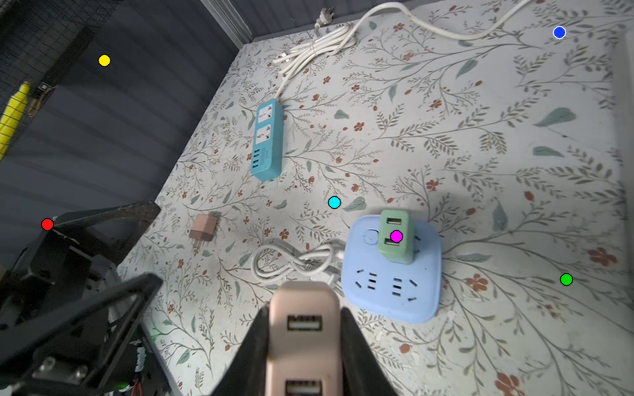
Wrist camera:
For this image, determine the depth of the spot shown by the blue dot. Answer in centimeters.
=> 26.0
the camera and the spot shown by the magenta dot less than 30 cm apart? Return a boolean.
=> true
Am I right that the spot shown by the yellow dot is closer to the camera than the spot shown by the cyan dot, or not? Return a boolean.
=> false
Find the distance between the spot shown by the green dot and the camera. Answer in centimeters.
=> 18.9
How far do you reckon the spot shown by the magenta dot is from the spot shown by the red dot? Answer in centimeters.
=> 31.5
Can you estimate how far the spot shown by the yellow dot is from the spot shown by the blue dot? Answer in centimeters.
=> 79.6
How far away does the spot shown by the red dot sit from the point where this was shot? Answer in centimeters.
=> 20.1
